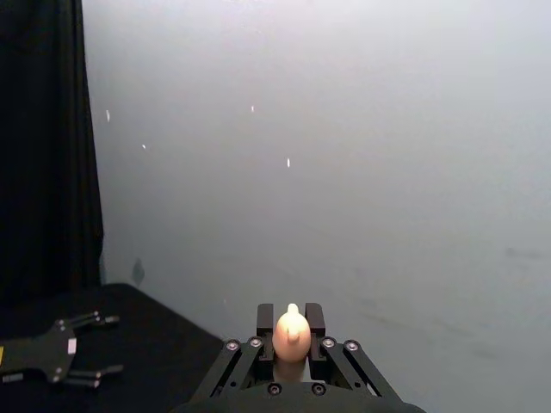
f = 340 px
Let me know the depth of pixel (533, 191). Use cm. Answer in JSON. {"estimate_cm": 32.8}
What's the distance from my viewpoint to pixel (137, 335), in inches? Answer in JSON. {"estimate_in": 26.4}
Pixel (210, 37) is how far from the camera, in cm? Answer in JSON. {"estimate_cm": 60.9}
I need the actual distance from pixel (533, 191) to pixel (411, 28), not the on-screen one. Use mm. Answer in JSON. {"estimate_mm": 222}
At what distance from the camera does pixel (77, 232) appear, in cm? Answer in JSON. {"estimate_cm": 95.6}
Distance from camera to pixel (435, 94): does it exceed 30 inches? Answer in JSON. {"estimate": false}
